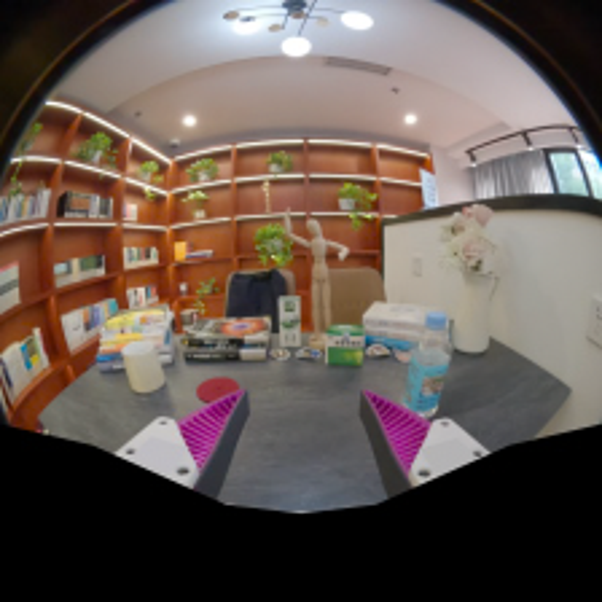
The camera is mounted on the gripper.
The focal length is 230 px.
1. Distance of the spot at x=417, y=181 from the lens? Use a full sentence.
In this image, the depth of the spot at x=417, y=181 is roughly 2.30 m.
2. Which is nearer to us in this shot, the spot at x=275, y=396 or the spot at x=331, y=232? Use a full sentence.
Between the spot at x=275, y=396 and the spot at x=331, y=232, the one more in the foreground is the spot at x=275, y=396.
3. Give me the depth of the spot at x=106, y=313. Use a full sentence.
The z-distance from the camera to the spot at x=106, y=313 is 1.36 m.
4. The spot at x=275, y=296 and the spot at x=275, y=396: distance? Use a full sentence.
Measured in 3D, the distance from the spot at x=275, y=296 to the spot at x=275, y=396 is 0.79 m.
